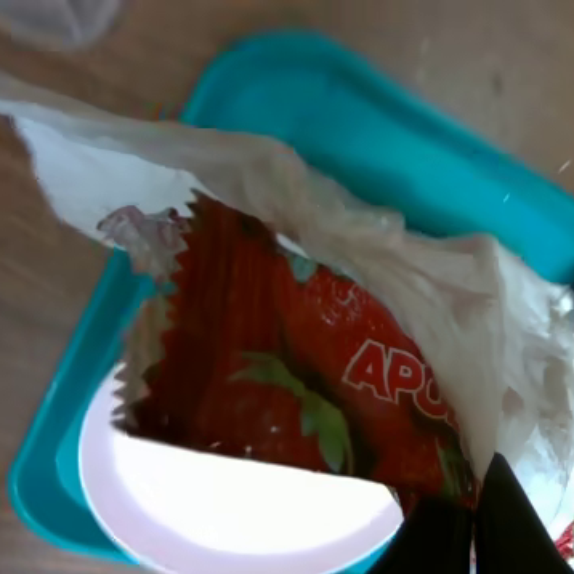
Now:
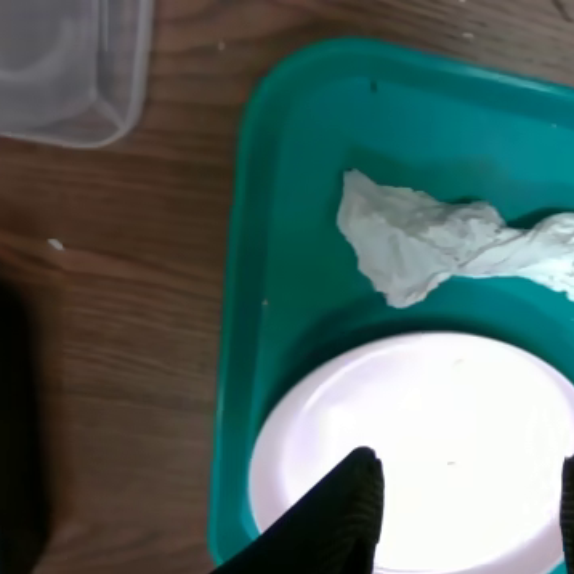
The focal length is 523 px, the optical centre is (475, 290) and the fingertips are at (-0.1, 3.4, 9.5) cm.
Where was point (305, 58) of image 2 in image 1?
[279, 41]
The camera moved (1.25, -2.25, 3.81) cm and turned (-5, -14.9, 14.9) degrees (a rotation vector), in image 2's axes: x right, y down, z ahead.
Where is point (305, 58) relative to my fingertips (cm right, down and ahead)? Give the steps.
Match in image 1: (279, 41)
Lens distortion: small
Corrected for the turn = (279, 41) rotated by (5, 14.9, -14.9) degrees = (357, 45)
Shift in x = 357 - 305 = 52 px
Pixels from centre = 357 - 475 = -118 px
Depth = (focal length × move right - pixels from centre × move ahead) / shift = (523 × 1.25 - (-118) × 3.81) / 52 = (653.75 - (-449.58)) / 52 = 1103.33 / 52 = 21.2 cm
Right of the camera = (x - centre x) × depth / focal length = (305 - 475) × 21.2 / 523 = -6.9 cm
Down from the camera = (y - centre y) × depth / focal length = (58 - 290) × 21.2 / 523 = -9.4 cm
Offset = (right, down, depth) - fingertips = (-6.9, -9.4, 21.2) - (-0.1, 3.4, 9.5) = (-6.8, -12.8, 11.7) cm
If I closed now, would that point be between the fingertips? no
